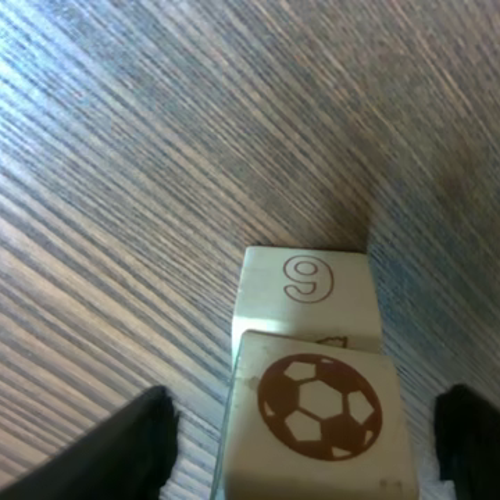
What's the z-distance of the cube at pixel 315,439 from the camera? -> ~67 millimeters
